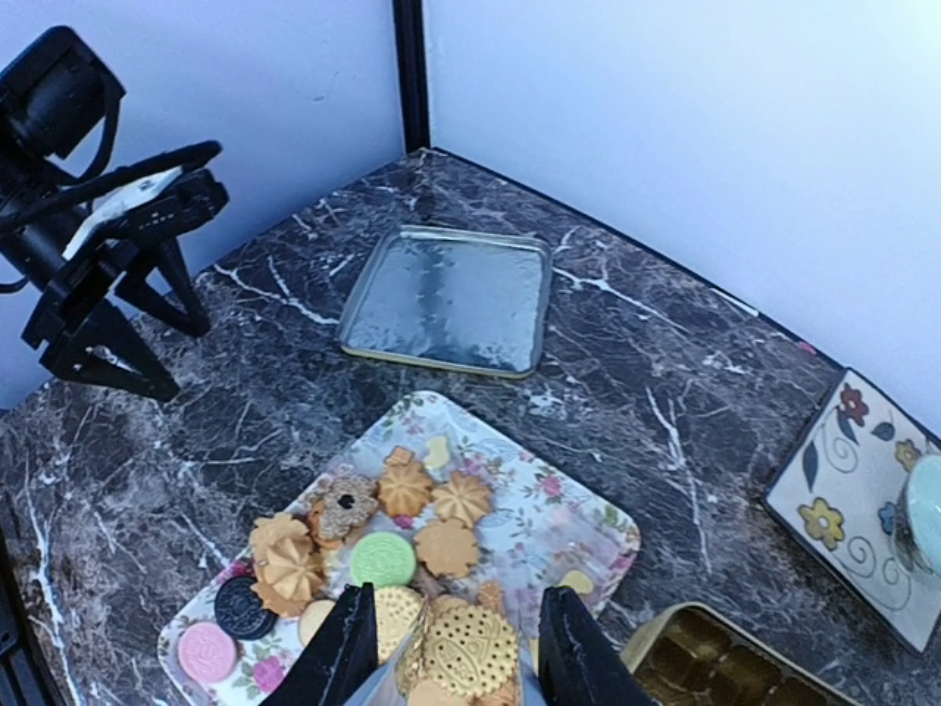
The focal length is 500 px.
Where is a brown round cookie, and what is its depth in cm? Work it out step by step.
Location: (446, 544)
Edge pixels: (416, 548), (477, 548)
Apparent span = 477 − 416 = 61 px
Physical span ≈ 4.0 cm
Depth = focal length × physical span / apparent span = 500 × 4.0 / 61 = 32.8 cm
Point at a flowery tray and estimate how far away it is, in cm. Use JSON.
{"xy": [547, 528], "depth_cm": 32.9}
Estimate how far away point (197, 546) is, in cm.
32.9
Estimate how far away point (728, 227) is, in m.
0.474
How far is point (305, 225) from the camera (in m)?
0.581
